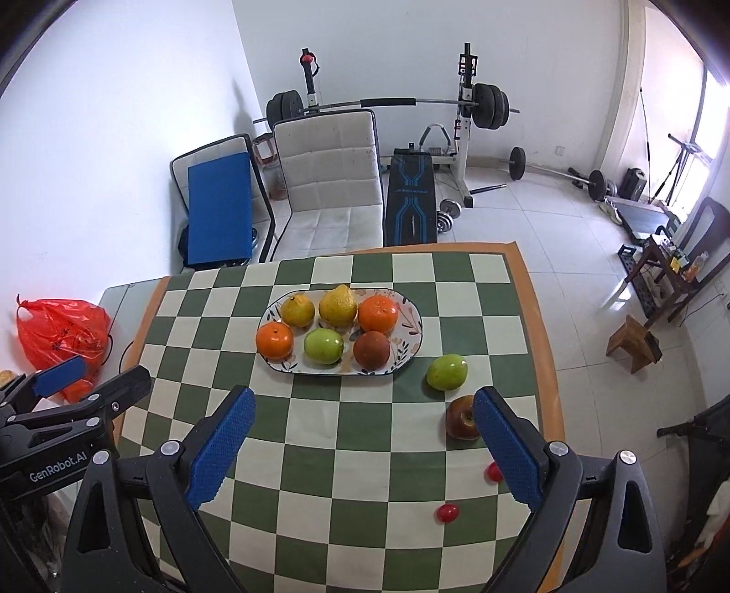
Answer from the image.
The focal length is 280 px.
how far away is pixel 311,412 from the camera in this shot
About 40.4 cm

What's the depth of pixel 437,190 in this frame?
About 185.4 cm

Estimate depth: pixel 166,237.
About 96.5 cm

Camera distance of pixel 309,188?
About 107.2 cm

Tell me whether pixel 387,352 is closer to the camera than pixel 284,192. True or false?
True

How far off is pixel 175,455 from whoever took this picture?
About 6.4 cm

